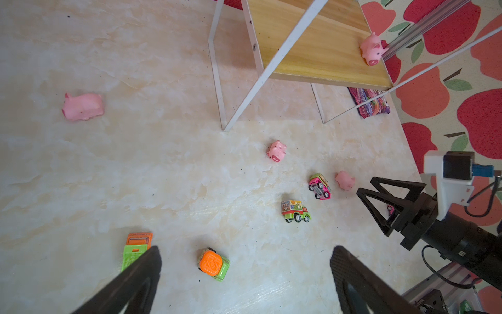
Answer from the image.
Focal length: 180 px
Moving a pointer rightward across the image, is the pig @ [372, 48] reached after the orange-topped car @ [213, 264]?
yes

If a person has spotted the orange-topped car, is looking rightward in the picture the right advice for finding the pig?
yes

